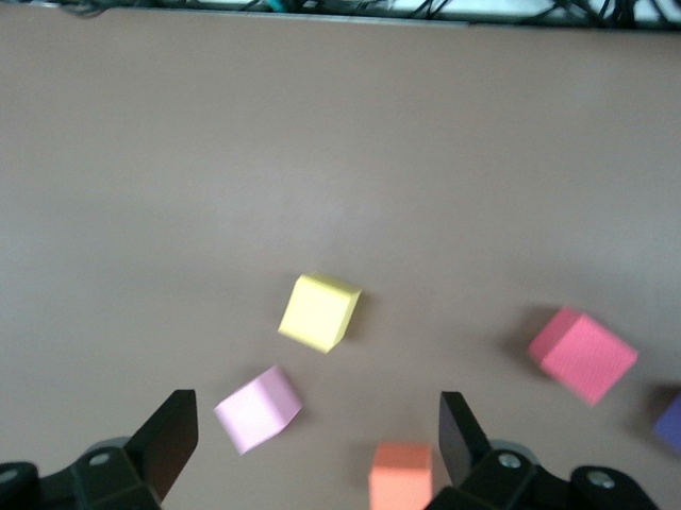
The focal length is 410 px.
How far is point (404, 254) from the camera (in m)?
0.478
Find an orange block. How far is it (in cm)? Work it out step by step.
Location: (400, 478)
Edges: (369, 476), (431, 476)
Apparent span = 431 - 369 = 62 px
True span ≈ 6.4 cm
Depth = focal length × true span / apparent span = 410 × 6.4 / 62 = 42.3 cm
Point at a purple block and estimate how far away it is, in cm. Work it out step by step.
Location: (263, 406)
Edges: (243, 387), (275, 433)
Apparent span = √((275 - 243)² + (433 - 387)²) = 56 px
True span ≈ 6.3 cm
Depth = focal length × true span / apparent span = 410 × 6.3 / 56 = 46.1 cm
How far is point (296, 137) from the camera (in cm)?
50.1
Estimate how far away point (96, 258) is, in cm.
57.1
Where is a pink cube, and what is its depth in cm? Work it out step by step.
Location: (572, 350)
Edges: (561, 382), (603, 326)
Apparent span = √((603 - 561)² + (382 - 326)²) = 70 px
True span ≈ 6.5 cm
Depth = focal length × true span / apparent span = 410 × 6.5 / 70 = 38.1 cm
